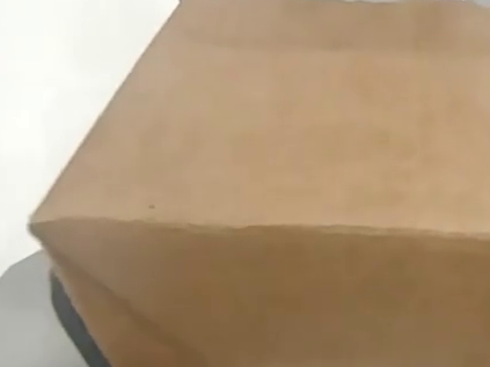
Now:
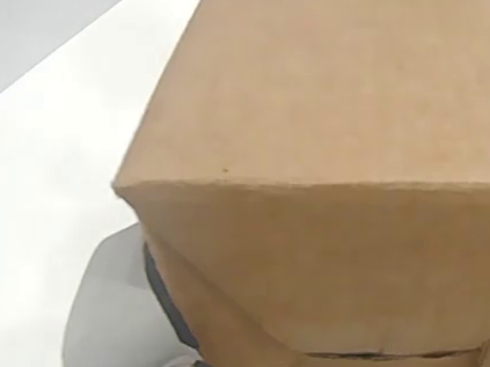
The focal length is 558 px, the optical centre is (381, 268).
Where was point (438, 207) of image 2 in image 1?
moved
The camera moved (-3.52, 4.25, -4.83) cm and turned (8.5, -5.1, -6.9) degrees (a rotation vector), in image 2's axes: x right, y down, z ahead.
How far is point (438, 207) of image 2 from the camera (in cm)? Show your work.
Same point in image 1: it moved, so can't triangulate
Estimated depth: about 6.9 cm
